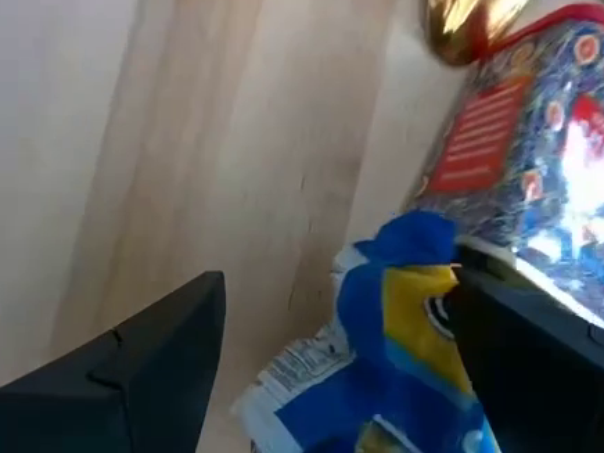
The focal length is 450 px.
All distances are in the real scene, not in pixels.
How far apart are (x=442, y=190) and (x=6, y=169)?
11.6 cm

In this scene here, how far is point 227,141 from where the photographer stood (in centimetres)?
13.0

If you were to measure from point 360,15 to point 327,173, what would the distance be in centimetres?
5.4

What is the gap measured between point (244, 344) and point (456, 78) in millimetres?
116

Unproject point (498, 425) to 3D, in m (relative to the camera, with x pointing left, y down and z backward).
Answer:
(-0.040, 0.040, -0.091)

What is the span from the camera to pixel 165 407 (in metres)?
0.07

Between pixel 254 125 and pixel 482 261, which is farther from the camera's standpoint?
pixel 254 125

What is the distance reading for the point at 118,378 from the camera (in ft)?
0.20

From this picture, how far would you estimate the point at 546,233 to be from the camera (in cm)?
11.3

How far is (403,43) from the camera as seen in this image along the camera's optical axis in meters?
0.15

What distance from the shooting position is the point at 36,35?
113mm

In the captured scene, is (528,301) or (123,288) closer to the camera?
(528,301)

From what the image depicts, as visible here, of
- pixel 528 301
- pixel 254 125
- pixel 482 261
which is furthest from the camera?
pixel 254 125

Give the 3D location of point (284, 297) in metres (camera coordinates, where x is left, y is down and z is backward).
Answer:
(0.005, 0.021, -0.135)

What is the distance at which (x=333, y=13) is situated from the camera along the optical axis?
143 mm

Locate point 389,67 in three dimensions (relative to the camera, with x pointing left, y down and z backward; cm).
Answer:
(-3.0, -5.3, -15.0)

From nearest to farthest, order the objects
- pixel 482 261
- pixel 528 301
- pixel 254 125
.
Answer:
pixel 528 301 < pixel 482 261 < pixel 254 125

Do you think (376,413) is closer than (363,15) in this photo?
Yes

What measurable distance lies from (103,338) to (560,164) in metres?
0.12

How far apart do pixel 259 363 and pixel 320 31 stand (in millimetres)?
103

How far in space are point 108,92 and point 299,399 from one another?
91 millimetres

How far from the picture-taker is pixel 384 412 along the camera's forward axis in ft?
0.31

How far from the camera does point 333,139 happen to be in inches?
5.59
